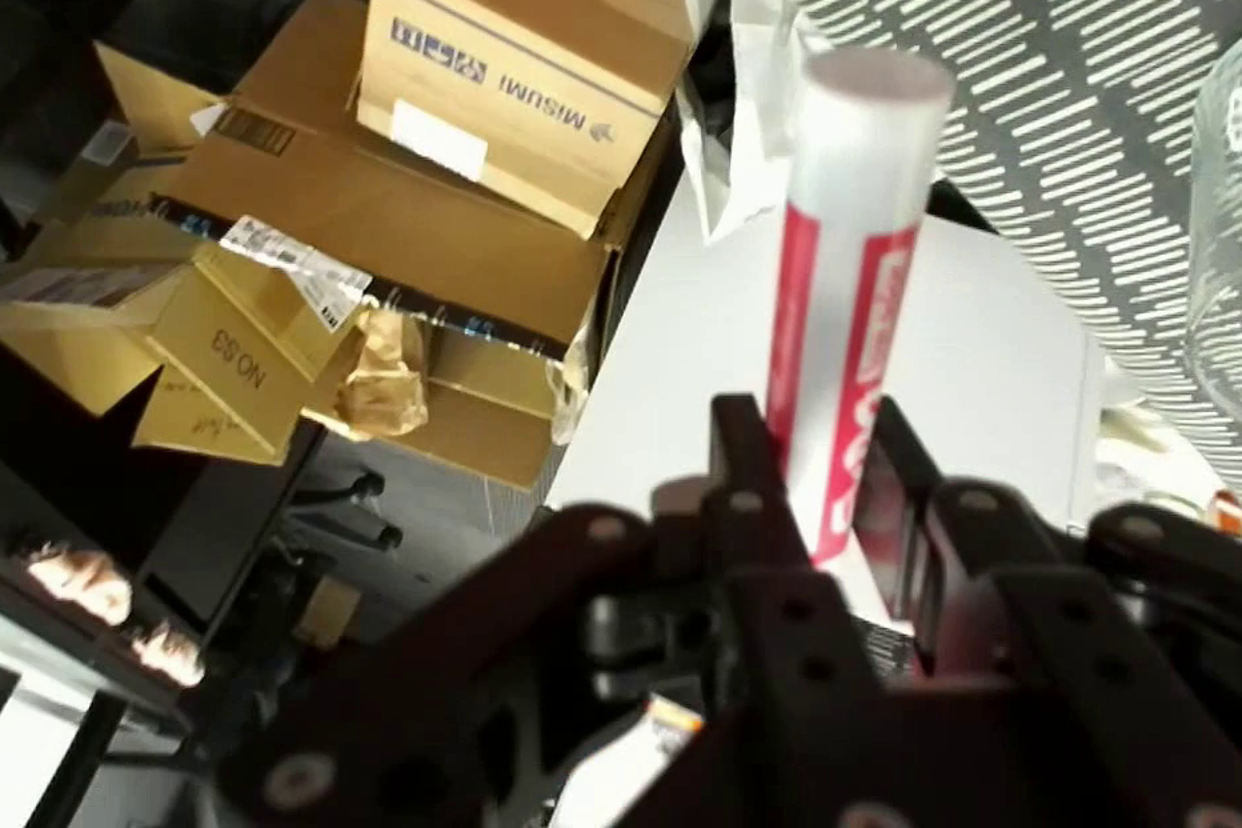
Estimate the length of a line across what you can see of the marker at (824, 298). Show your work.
Physical span: about 1.6 cm
Endpoints: (777, 287), (899, 316)
Span in pixels = sqrt((899 - 777)^2 + (316 - 287)^2) = 125 px
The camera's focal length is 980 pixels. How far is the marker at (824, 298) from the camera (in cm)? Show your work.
Distance = focal length * physical span / span in pixels = 980 * 1.6 / 125 = 12.5 cm
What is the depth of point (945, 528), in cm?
12.1
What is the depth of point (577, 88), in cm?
90.6
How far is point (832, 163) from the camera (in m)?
0.113
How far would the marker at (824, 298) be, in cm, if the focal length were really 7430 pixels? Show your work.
Distance = focal length * physical span / span in pixels = 7430 * 1.6 / 125 = 95.1 cm
